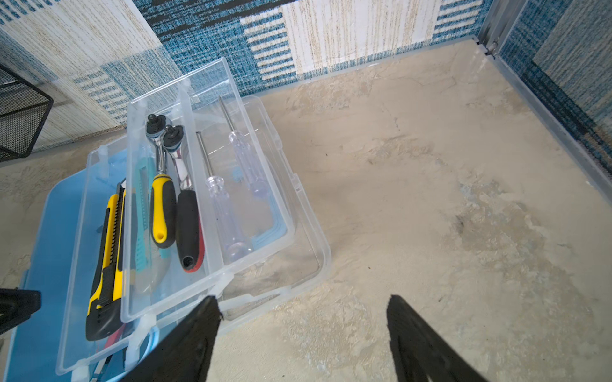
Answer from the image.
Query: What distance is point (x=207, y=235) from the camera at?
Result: 158 mm.
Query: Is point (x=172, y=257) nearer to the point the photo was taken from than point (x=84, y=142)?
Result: Yes.
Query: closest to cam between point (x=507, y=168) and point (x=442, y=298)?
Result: Point (x=442, y=298).
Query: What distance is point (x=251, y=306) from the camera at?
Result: 251 mm.
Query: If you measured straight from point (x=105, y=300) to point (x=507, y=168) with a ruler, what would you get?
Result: 436 mm.
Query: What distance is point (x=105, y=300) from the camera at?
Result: 185 mm.
